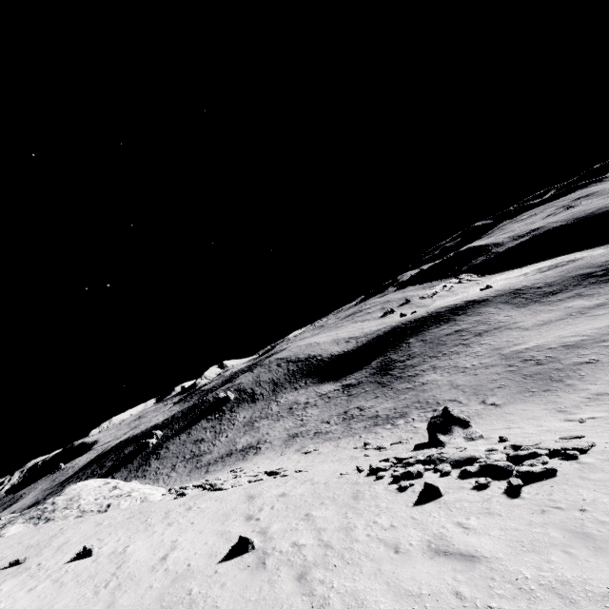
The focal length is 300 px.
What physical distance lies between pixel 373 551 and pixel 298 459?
25.8 metres

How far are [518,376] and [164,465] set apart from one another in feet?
230

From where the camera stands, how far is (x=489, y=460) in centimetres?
1230

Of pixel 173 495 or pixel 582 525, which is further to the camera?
pixel 173 495

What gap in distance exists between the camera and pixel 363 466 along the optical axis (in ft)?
62.1

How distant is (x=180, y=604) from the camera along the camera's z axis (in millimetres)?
8094

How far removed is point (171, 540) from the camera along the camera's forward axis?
41.2 ft

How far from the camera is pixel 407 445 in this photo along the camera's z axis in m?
23.4

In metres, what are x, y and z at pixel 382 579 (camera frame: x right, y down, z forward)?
(1.82, 6.47, 7.16)

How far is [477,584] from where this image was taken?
20.9ft

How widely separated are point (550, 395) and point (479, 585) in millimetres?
22397

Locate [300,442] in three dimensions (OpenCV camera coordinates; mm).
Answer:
(-620, 20035, 44062)

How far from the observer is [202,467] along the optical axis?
187ft

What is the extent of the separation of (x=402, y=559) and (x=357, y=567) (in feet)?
3.82

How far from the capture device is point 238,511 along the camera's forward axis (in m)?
14.2

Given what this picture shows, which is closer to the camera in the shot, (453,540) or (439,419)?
(453,540)

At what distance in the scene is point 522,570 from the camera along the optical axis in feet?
21.0

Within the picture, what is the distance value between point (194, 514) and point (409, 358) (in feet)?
158

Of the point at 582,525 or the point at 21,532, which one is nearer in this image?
the point at 582,525

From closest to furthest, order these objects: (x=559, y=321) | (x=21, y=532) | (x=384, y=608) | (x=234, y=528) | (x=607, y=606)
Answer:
(x=607, y=606), (x=384, y=608), (x=234, y=528), (x=21, y=532), (x=559, y=321)

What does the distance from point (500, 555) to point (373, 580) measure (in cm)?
300

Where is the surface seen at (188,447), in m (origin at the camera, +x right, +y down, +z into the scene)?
(-27.05, 33.51, 71.25)

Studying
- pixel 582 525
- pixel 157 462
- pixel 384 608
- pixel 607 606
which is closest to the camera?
pixel 607 606
